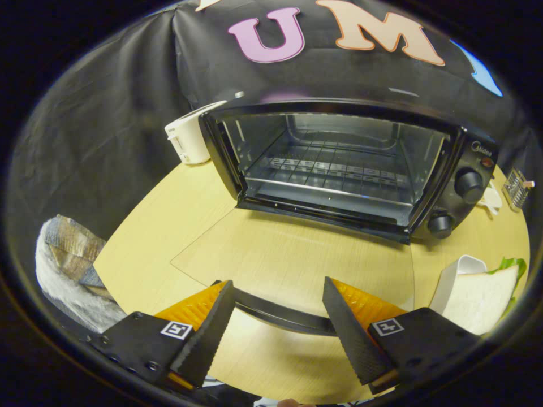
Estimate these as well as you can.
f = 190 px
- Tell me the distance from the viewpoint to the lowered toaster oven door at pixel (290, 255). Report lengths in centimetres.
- 24.3 cm
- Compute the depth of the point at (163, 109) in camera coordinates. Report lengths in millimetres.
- 598 mm
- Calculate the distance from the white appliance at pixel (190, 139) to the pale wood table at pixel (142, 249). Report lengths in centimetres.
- 34.8 cm
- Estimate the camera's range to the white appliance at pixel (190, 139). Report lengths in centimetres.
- 45.7 cm
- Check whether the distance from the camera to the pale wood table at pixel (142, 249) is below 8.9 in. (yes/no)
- no
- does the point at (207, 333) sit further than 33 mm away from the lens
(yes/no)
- yes
